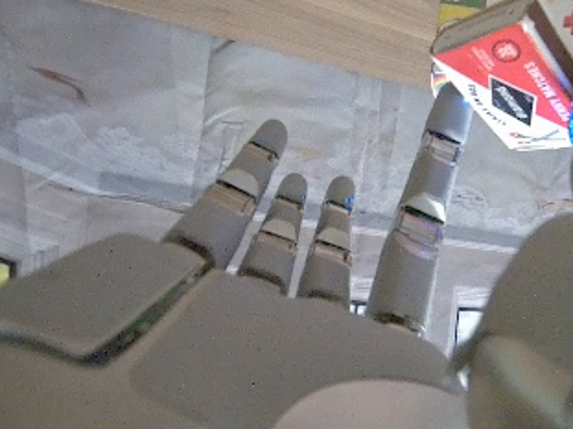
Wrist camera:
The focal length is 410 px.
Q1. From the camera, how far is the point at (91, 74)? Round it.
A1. Roughly 0.50 meters.

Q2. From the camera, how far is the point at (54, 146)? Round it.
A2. Roughly 0.49 meters.

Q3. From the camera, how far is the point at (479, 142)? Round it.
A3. Roughly 0.62 meters.

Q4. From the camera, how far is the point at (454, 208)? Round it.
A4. Roughly 0.60 meters.

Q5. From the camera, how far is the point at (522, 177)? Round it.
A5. Roughly 0.64 meters.

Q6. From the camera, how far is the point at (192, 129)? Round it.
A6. Roughly 0.53 meters.

